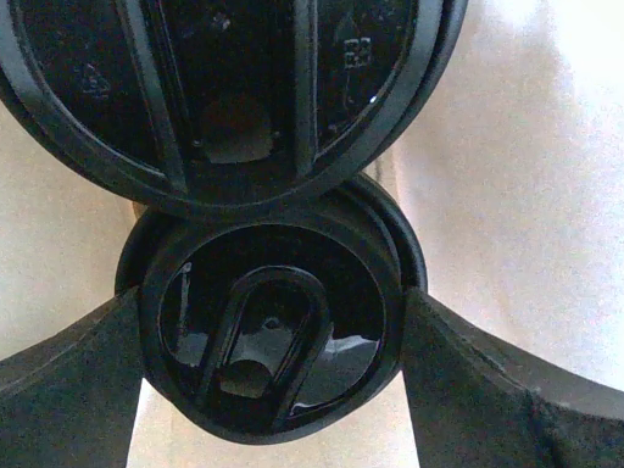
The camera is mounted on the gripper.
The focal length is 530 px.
1. Which is nearer in depth, pixel <126, 149> or the black lid @ <271, 330>?
Pretty sure it's pixel <126, 149>.
2. Give me the depth of pixel <500, 462>. [m]
0.079 m.
3. What distance is pixel <54, 361> from the camera at? [m]
The camera is 0.088 m from pixel <54, 361>.
4. What's the length of the vector from the black lid @ <271, 330> to pixel <54, 361>? [m]
roughly 0.062 m
5. the depth at pixel <346, 12>? [m]
About 0.104 m.
6. Looking at this photo, what's the depth of pixel <239, 333>? [m]
About 0.138 m from the camera.
7. Give the depth of pixel <322, 133> relative to the camera. [m]
Roughly 0.116 m from the viewpoint.
